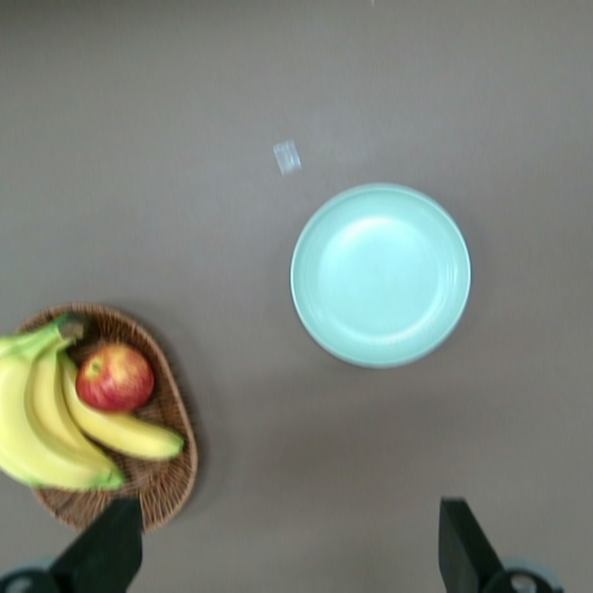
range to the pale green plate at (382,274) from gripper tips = 0.431 m
